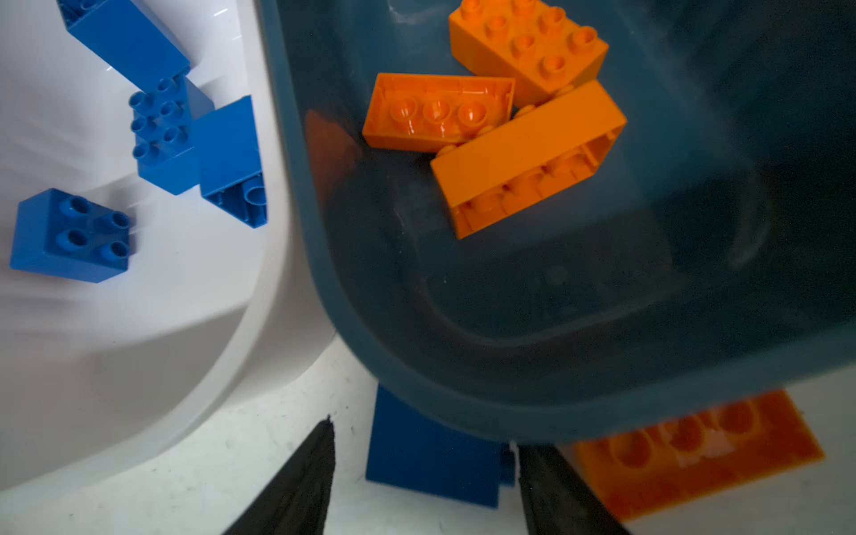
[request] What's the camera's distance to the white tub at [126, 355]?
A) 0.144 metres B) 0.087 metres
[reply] A
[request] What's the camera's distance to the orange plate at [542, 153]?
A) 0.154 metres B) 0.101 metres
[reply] B
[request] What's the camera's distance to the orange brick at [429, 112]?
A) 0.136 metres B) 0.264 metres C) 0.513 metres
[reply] A
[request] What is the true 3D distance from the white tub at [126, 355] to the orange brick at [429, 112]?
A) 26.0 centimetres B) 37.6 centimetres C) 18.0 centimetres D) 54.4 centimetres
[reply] C
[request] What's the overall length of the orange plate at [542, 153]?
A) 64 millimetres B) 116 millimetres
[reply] A
